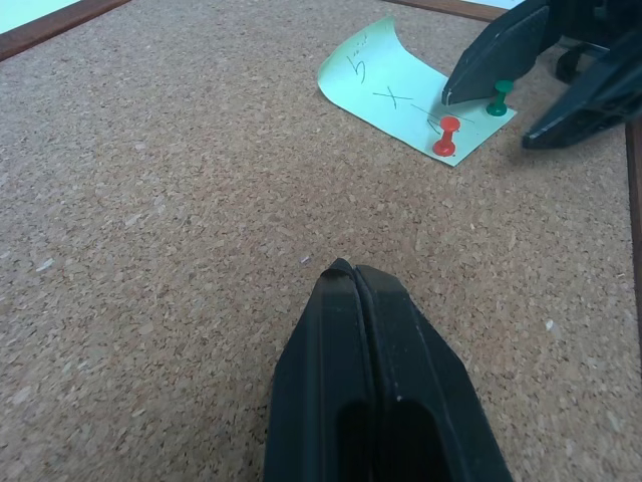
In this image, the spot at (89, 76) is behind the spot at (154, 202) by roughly 0.05 m.
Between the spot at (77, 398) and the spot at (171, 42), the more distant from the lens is the spot at (171, 42).
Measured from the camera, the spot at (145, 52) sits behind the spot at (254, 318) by 0.09 m.
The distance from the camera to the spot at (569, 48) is 0.19 m.
